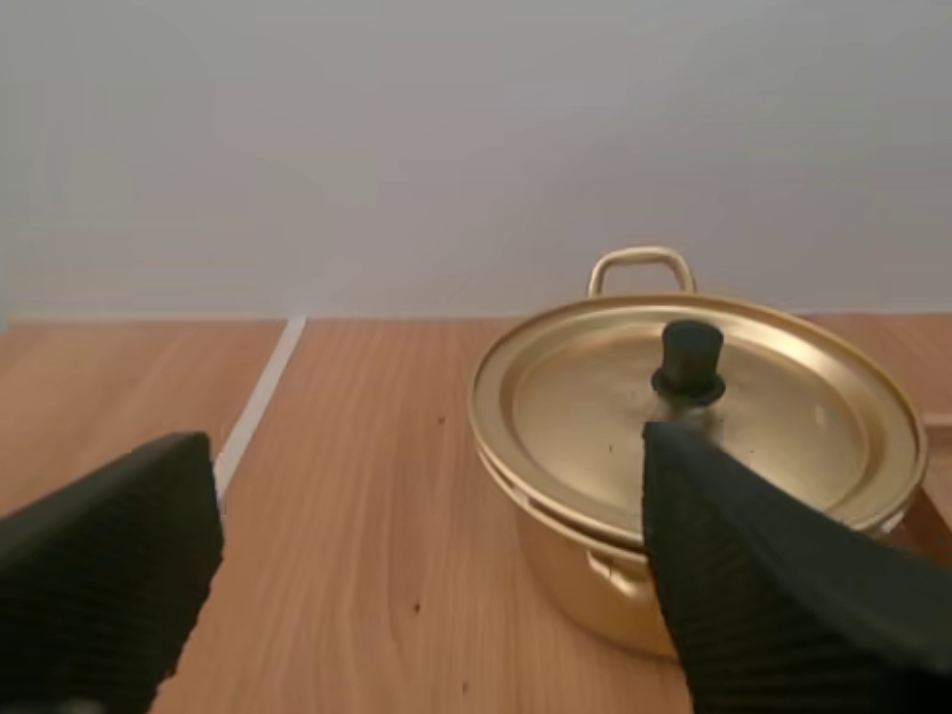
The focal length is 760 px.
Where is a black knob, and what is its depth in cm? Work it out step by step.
Location: (689, 384)
Opposite edges: (688, 320), (688, 405)
Size in pixels = 405 - 320 = 85 px
Physical size ~ 3.2 cm
Distance = focal length * physical size / size in pixels = 760 * 3.2 / 85 = 28.6 cm
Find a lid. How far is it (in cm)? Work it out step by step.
Location: (569, 386)
Opposite edges: (509, 332), (887, 528)
Size in pixels = sqrt((887 - 509)**2 + (528 - 332)**2) = 426 px
Physical size ~ 17.0 cm
Distance = focal length * physical size / size in pixels = 760 * 17.0 / 426 = 30.3 cm
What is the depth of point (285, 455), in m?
0.38
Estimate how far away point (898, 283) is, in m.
0.50
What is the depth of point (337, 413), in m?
0.42
